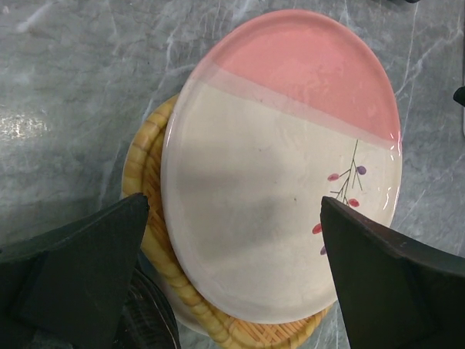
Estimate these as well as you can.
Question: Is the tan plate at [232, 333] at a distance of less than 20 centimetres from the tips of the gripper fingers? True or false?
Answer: True.

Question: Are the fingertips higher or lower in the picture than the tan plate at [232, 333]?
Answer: Higher.

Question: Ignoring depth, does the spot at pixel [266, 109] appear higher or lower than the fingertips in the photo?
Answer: Higher.

